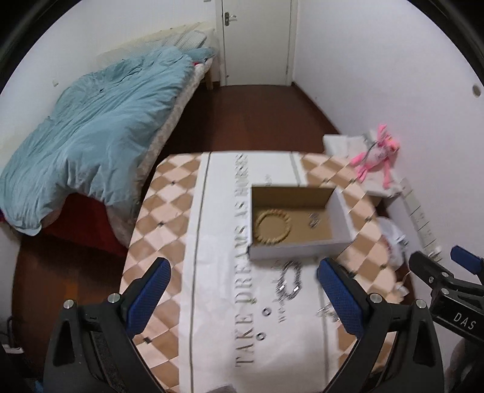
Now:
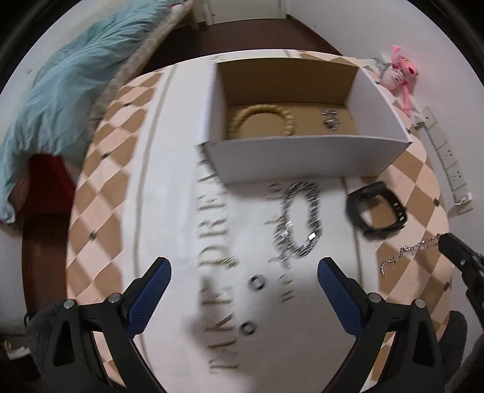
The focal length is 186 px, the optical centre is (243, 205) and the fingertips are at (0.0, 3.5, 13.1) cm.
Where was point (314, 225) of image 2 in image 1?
[297, 283]
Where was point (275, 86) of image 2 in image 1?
[282, 200]
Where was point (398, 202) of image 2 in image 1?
[348, 271]
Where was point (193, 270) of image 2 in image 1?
[231, 305]
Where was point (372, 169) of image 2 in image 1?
[334, 253]
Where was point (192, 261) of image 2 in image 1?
[231, 300]
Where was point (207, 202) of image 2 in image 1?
[240, 269]
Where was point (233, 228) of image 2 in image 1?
[254, 283]
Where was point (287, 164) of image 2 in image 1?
[285, 254]
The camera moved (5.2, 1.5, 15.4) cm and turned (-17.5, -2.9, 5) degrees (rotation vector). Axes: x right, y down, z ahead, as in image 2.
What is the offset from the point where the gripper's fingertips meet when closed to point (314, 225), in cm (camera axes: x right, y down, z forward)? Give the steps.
Match in image 1: (297, 283)
Lens distortion: small
With the camera's turn undone = (297, 283) rotated by (17.5, 2.9, -5) degrees = (307, 218)
Shift in x = 307 − 314 = -7 px, too small to triangulate
Estimated depth ≈ 16.3 cm
Right of the camera ≈ 6.6 cm
Down from the camera ≈ 1.8 cm
Offset = (right, down, depth) − fingertips = (6.6, 1.8, 16.3) − (0.0, 3.5, 13.1) = (6.6, -1.7, 3.2) cm
Between the fingers? no
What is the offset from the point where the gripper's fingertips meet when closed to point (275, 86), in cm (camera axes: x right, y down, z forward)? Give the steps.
Match in image 1: (282, 200)
Lens distortion: too large to triangulate
Estimated depth ≈ 18.7 cm
Right of the camera ≈ 3.8 cm
Down from the camera ≈ -14.3 cm
Offset = (right, down, depth) − fingertips = (3.8, -14.3, 18.7) − (0.0, 3.5, 13.1) = (3.8, -17.8, 5.6) cm
Between the fingers? no
